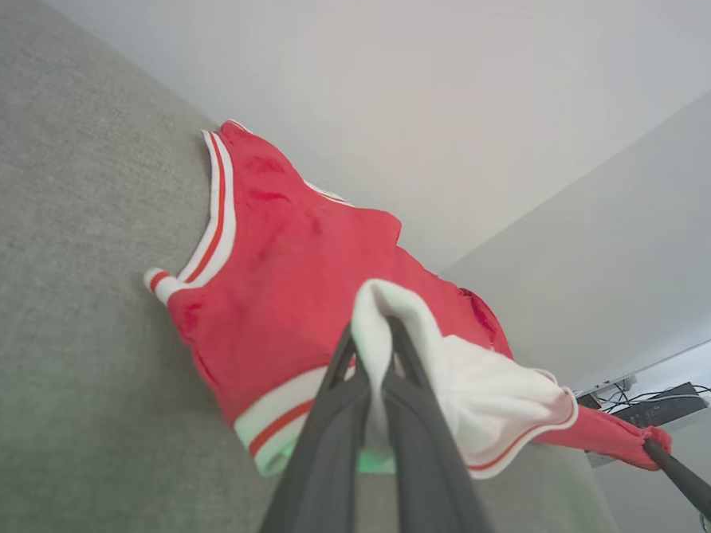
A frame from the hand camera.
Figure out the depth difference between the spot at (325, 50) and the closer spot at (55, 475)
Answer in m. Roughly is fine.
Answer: 0.32 m
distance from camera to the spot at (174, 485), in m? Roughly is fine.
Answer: 0.14 m
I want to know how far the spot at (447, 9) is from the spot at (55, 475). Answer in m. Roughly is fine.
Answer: 0.50 m
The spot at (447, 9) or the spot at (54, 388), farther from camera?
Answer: the spot at (447, 9)
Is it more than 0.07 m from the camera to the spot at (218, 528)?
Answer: yes
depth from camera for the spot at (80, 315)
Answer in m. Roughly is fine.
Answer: 0.15 m
